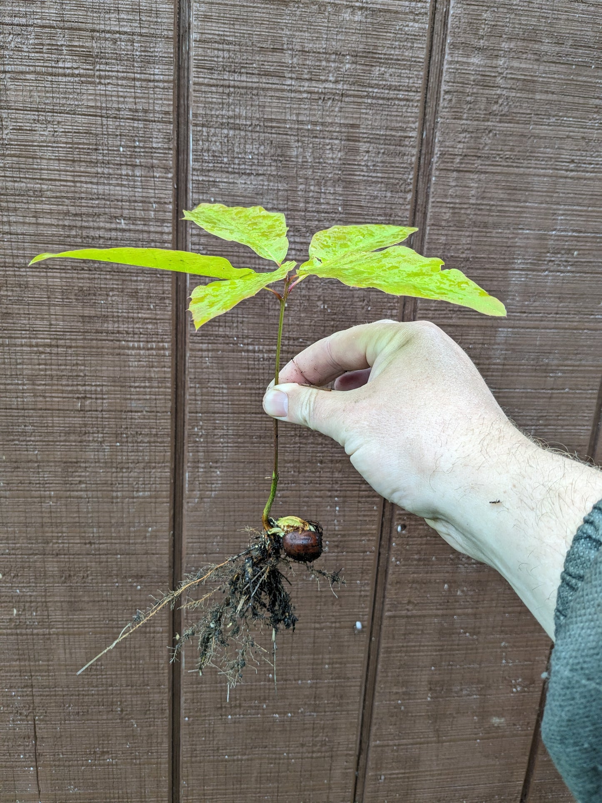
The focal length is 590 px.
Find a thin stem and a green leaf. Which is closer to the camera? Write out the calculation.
Thin stem: pixel (276, 419), depth ≈ 39.6 cm
Green leaf: pixel (156, 259), depth ≈ 29.6 cm
Compare the depths: 29.6 < 39.6
Closer to the camera: green leaf
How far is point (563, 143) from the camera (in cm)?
49.3
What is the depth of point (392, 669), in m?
0.557
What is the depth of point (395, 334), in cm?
41.8
